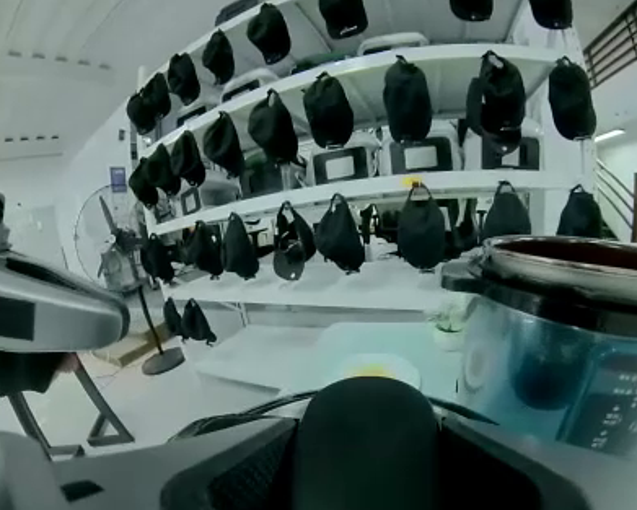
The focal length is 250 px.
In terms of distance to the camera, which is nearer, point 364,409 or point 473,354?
point 364,409

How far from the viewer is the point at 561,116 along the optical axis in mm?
484

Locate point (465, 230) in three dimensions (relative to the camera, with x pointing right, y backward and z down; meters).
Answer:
(0.935, -1.427, -0.188)

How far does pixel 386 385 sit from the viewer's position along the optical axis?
0.103m

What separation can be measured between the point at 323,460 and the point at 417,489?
3.9cm

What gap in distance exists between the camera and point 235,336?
5.861 feet

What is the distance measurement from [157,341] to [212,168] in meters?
1.541

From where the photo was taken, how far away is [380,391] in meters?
0.101

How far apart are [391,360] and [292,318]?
1545 millimetres

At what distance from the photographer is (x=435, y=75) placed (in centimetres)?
74.8

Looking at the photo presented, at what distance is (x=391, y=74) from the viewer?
62.8cm

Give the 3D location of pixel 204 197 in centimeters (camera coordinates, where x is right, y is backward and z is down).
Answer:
(-59.3, -127.6, -30.4)

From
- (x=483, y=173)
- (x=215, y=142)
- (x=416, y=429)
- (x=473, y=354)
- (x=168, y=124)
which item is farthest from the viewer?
(x=168, y=124)

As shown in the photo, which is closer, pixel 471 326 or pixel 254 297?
pixel 471 326

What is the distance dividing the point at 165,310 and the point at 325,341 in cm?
121.2

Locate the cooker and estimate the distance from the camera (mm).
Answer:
[584, 344], 93 mm

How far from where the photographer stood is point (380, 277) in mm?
1047

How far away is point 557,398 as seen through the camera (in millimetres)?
107
